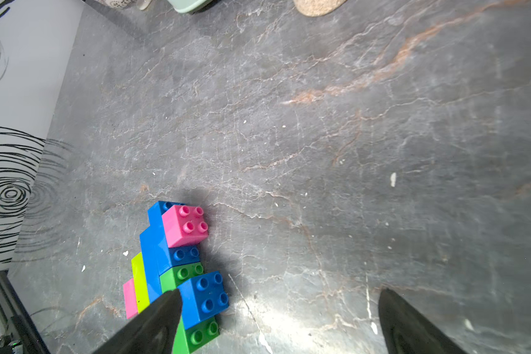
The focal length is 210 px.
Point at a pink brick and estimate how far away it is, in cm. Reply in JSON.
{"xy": [184, 224], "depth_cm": 18.9}
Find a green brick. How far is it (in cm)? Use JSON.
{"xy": [178, 274], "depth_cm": 18.2}
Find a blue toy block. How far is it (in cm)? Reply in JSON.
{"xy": [204, 297], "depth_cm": 17.1}
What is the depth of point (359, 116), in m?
0.158
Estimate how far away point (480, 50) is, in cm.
12.9
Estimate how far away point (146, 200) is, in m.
0.270
